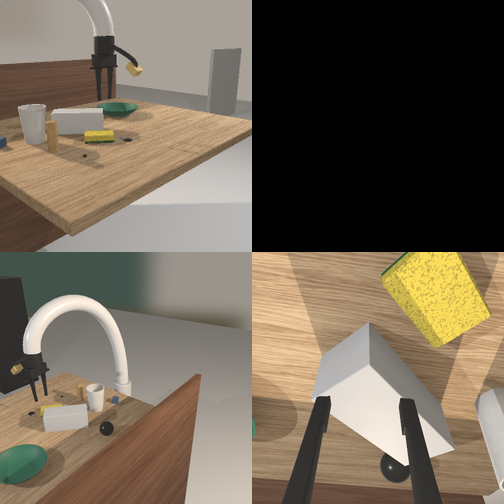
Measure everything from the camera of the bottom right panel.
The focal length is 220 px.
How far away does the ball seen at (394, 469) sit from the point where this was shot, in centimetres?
36.2
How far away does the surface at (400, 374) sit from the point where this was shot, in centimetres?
23.2
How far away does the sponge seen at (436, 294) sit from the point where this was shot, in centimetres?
18.9
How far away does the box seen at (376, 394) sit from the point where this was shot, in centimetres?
20.0
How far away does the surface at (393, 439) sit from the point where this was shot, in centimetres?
25.2
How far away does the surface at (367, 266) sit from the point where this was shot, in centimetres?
19.3
